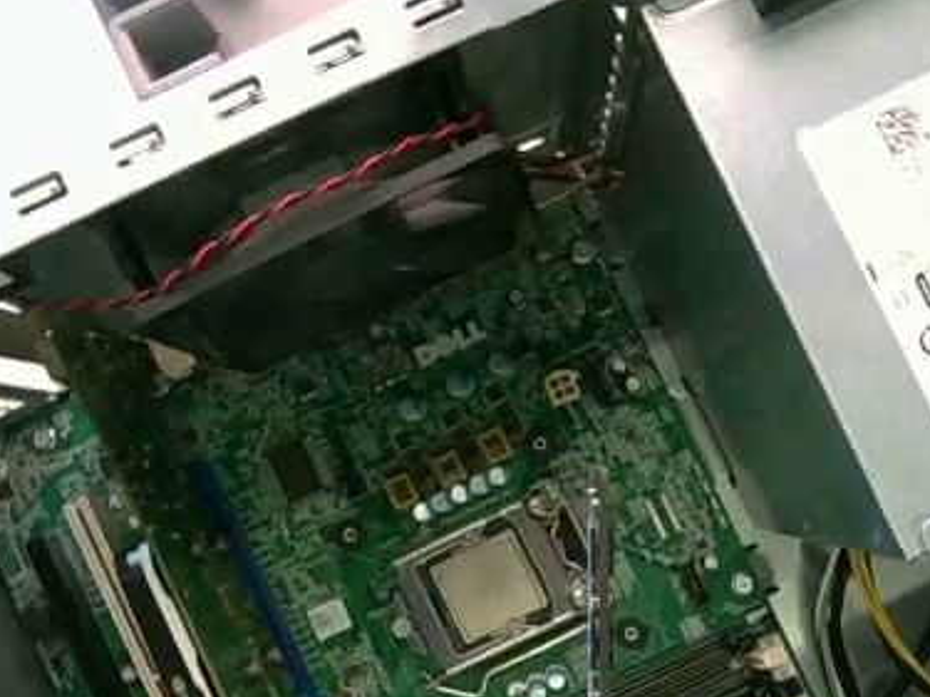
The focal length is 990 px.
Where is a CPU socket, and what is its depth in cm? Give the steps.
Location: (487, 591)
Edges: (471, 524), (528, 650)
Apparent span = √((528 - 471)² + (650 - 524)²) = 138 px
Actual span ≈ 4.9 cm
Depth = focal length · actual span / apparent span = 990 · 4.9 / 138 = 35.2 cm
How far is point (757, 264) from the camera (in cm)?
21.6
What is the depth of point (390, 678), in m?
0.349
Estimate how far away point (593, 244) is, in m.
0.355
